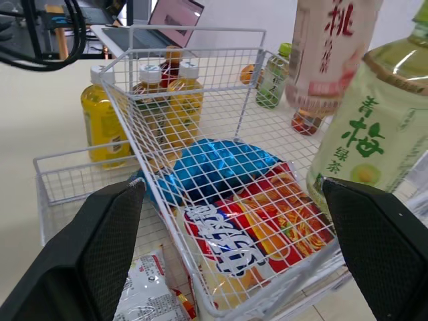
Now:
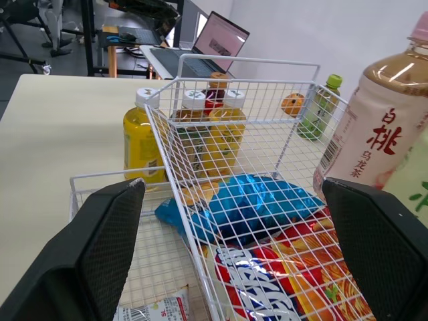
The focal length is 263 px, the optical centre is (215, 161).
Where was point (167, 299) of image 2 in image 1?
[143, 257]
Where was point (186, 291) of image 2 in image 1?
[161, 249]
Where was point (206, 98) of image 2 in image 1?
[161, 70]
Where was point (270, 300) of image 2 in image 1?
[235, 242]
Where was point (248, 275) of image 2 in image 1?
[214, 225]
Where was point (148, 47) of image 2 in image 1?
[99, 26]
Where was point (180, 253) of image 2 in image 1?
[153, 220]
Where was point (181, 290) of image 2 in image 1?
[156, 249]
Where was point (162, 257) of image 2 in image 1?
hidden
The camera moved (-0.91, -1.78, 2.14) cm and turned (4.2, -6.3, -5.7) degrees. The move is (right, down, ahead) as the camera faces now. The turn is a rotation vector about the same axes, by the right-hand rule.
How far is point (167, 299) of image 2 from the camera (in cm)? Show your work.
In image 1: (143, 257)
Lens distortion: small
Without the rotation = (143, 257) rotated by (-4.2, 6.3, 5.7) degrees = (162, 270)
Disparity in y = 270 − 299 = -29 px
Pixels from centre = 270 − 161 = 109 px
Depth = (focal length × move down − pixels from centre × move ahead) / disparity = (263 × (-1.78) − 109 × 2.14) / (-29) = (-468.14 − 233.26) / (-29) = -701.4 / (-29) = 24.2 cm
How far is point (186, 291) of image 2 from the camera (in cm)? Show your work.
In image 1: (161, 249)
Lens distortion: small
Without the rotation = (161, 249) rotated by (-4.2, 6.3, 5.7) degrees = (180, 265)
Disparity in y = 265 − 291 = -26 px
Pixels from centre = 265 − 161 = 104 px
Depth = (focal length × move down − pixels from centre × move ahead) / disparity = (263 × (-1.78) − 104 × 2.14) / (-26) = (-468.14 − 222.56) / (-26) = -690.7 / (-26) = 26.6 cm
